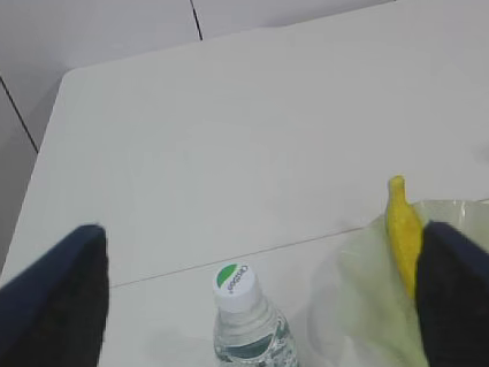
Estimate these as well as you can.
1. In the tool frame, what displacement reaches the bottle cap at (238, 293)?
Shift 0.5 inches to the left, 6.9 inches down and 8.2 inches forward.
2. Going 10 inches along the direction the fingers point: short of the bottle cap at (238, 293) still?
nope
